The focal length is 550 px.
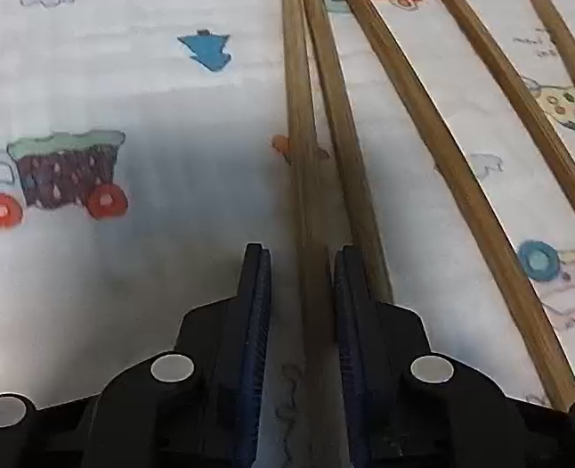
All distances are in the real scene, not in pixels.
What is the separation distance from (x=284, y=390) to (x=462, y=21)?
0.467 feet

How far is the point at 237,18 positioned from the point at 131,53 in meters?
0.038

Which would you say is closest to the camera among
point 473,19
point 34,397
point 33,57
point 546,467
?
point 546,467

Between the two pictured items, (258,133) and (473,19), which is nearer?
(258,133)

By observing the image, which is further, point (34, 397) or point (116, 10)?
point (116, 10)

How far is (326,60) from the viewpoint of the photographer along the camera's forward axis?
0.540ft

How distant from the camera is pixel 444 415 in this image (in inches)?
2.93

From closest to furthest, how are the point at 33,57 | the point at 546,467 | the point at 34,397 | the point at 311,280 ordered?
1. the point at 546,467
2. the point at 34,397
3. the point at 311,280
4. the point at 33,57

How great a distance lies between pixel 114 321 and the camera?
12.2 cm

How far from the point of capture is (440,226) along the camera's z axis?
14.4 centimetres

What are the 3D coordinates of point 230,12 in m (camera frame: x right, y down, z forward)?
(-0.020, -0.073, 0.172)

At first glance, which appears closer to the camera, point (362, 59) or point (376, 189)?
point (376, 189)

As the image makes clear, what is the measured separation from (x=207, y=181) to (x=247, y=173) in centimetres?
1.1

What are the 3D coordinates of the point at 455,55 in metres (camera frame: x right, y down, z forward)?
(0.058, -0.060, 0.175)

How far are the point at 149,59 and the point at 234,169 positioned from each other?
0.157 ft

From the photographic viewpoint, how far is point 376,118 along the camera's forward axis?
15.9cm

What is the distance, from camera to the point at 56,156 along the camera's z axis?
13.9cm

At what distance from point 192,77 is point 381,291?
0.083 metres

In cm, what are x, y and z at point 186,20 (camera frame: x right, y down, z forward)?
(-3.4, -6.9, 16.8)

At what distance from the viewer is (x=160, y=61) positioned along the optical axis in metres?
0.159

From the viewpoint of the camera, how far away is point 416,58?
6.78 inches

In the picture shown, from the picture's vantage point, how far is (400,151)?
0.154 metres
